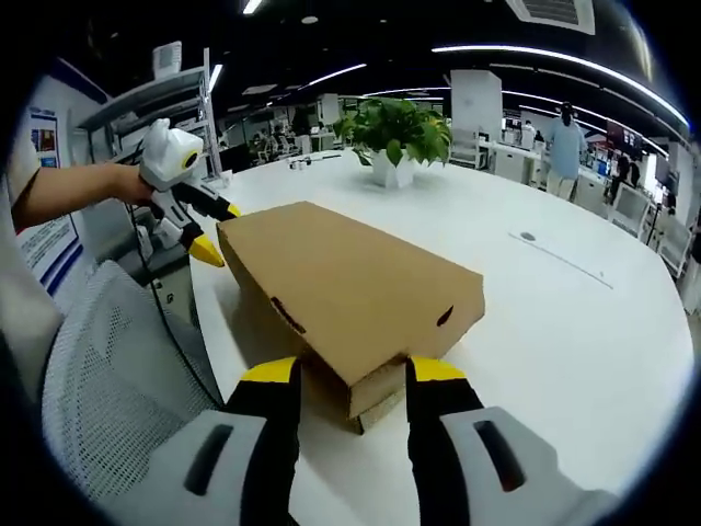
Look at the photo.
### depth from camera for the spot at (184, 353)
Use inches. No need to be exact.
9 in

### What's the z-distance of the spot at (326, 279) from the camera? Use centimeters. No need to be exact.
16 cm

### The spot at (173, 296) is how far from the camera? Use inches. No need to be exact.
58 in

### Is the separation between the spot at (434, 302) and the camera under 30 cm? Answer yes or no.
yes

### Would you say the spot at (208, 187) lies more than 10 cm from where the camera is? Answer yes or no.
yes

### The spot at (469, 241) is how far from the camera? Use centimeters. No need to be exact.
41 cm

